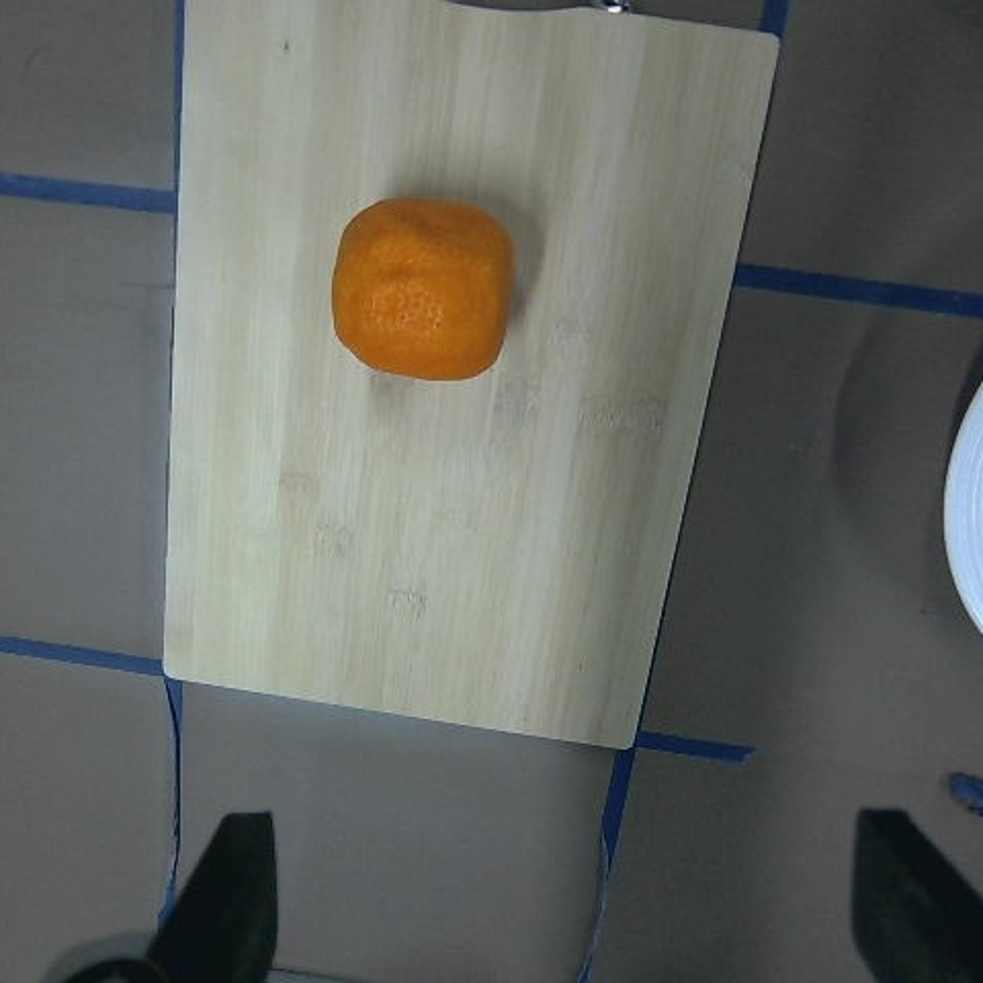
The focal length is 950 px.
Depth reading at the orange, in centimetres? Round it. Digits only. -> 35
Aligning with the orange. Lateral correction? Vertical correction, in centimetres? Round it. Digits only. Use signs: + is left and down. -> +3, -12
